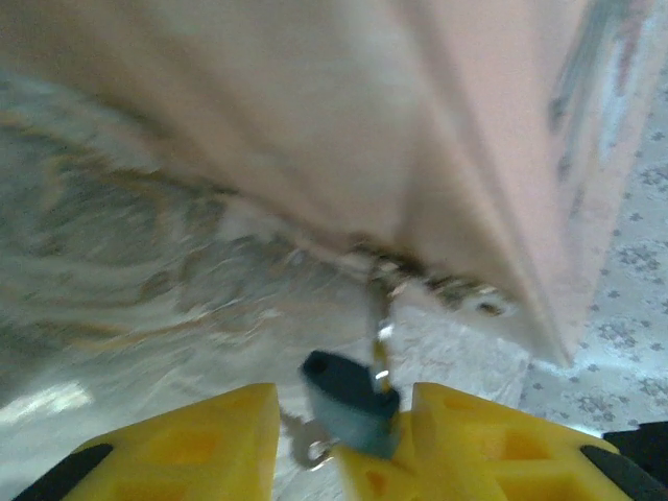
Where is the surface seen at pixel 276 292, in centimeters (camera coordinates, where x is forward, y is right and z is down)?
(14.5, -2.2, 1.5)

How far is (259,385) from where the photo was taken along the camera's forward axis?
8.6 cm

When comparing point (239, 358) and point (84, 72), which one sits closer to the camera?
point (84, 72)

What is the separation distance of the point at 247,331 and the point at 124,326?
4.3cm

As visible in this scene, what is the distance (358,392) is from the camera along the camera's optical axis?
93 millimetres

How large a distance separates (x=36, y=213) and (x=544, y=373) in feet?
2.38

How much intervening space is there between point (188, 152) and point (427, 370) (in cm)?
22.9

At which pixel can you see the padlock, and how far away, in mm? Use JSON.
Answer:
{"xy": [350, 402], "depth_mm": 91}

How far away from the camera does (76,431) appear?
3.94 inches

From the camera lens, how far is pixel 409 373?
257 millimetres

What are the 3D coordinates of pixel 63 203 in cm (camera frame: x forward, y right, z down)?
(8.7, -5.9, -1.0)

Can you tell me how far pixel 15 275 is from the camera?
0.08 m

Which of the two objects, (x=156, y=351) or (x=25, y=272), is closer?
(x=25, y=272)

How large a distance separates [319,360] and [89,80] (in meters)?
0.08

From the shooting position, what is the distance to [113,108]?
0.295ft

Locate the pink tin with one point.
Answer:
[416, 124]

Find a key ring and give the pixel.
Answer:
[310,444]

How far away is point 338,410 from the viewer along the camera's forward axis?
9.4cm

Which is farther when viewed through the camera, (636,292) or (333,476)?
(636,292)

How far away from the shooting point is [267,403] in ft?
0.26
